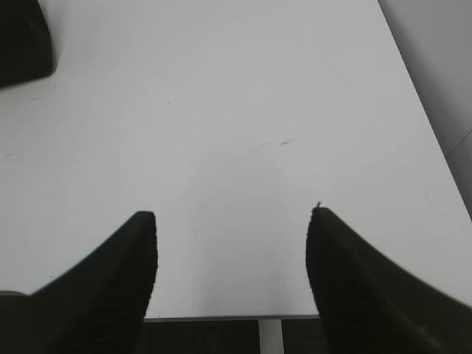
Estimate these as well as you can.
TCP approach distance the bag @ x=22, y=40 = 13 inches
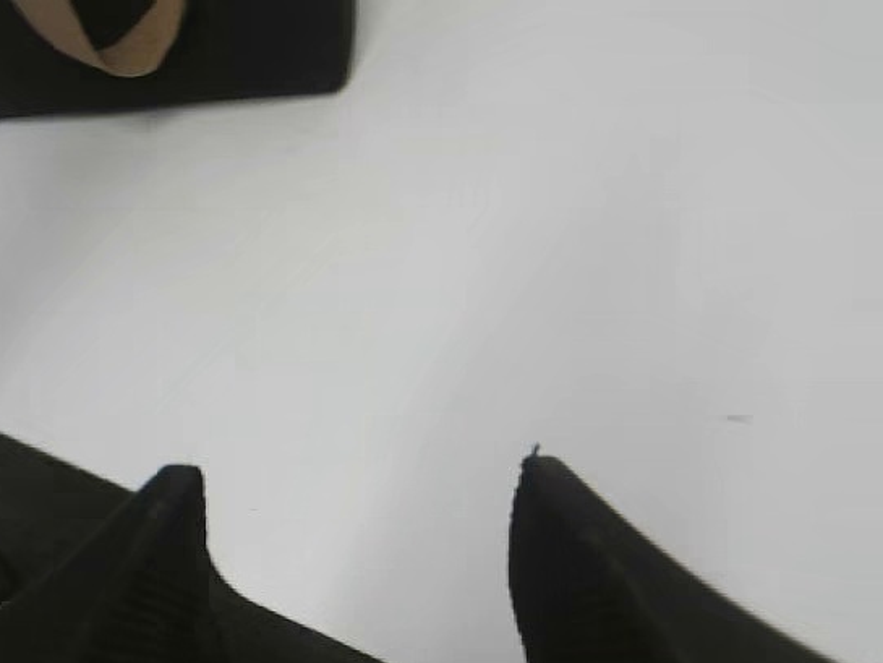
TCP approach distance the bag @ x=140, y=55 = 14 inches
